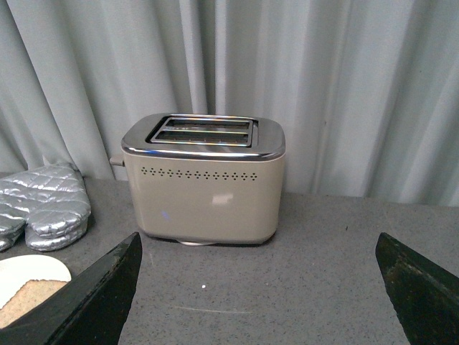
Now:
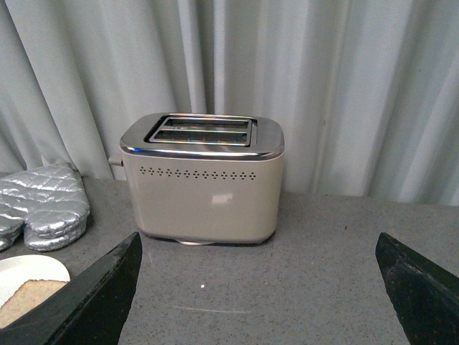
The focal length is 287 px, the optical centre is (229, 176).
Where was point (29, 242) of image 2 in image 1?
[30, 242]
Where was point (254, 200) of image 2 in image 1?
[256, 200]
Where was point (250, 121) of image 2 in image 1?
[251, 121]
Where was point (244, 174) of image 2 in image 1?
[245, 174]
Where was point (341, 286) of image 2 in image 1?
[342, 286]
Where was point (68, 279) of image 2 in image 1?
[69, 279]
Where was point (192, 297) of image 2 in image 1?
[193, 298]
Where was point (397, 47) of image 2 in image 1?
[398, 48]
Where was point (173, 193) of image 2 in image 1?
[175, 194]
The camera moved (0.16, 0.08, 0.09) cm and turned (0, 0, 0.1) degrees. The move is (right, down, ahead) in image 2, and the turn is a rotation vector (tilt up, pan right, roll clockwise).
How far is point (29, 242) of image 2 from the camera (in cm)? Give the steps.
Same point in image 1: (30, 242)
Lens distortion: small
With the camera's turn undone = (30, 242) rotated by (0, 0, -0.1) degrees = (30, 242)
Shift in x = 30 - 29 = 1 px, too small to triangulate
Estimated depth ~ 48.0 cm
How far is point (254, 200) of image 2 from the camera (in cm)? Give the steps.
Same point in image 1: (256, 200)
Lens distortion: small
With the camera's turn undone = (256, 200) rotated by (0, 0, -0.1) degrees = (256, 200)
Shift in x = 256 - 254 = 2 px, too small to triangulate
Estimated depth ~ 42.9 cm
